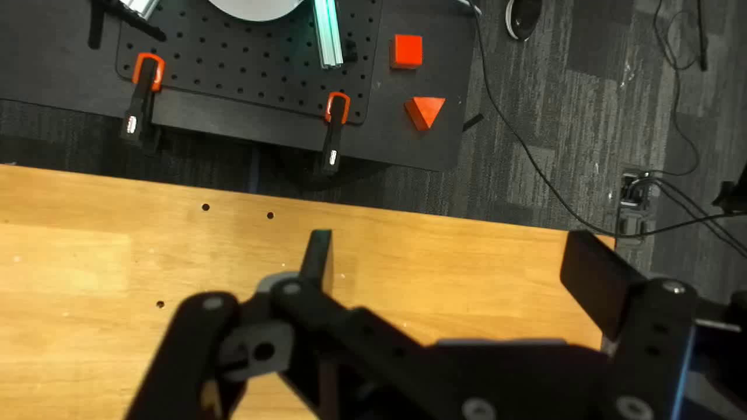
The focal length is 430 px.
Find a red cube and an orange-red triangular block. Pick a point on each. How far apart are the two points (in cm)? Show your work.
Red cube: pixel (407, 52), depth ≈ 57.1 cm
Orange-red triangular block: pixel (426, 110), depth ≈ 56.7 cm
Offset across the image ≈ 8.3 cm
Depth offset = 57.1 − 56.7 = 0.4 cm
Straight-line distance = √(offset across the image² + depth offset²) = √(8.3² + 0.4²) = 8.3 cm
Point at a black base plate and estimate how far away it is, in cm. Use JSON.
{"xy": [245, 64], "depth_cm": 53.0}
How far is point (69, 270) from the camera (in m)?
0.511
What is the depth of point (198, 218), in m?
0.542
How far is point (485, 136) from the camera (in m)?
1.455
